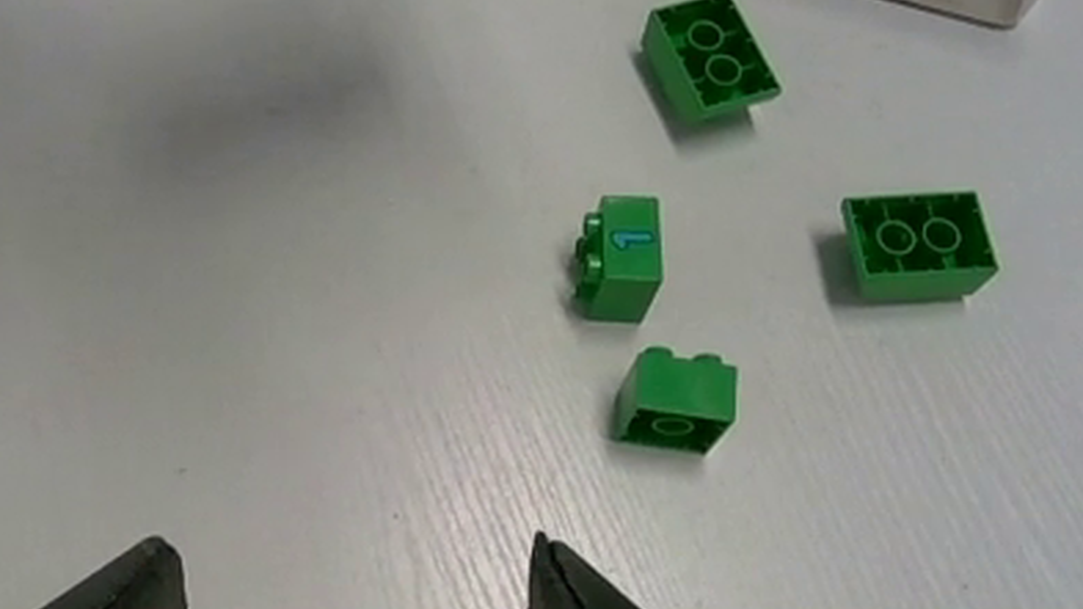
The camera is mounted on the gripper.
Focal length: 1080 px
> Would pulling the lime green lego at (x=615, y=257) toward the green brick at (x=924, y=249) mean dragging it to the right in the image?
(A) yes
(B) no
(A)
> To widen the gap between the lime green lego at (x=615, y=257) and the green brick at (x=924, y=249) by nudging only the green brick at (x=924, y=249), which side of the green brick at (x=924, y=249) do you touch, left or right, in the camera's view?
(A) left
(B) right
(A)
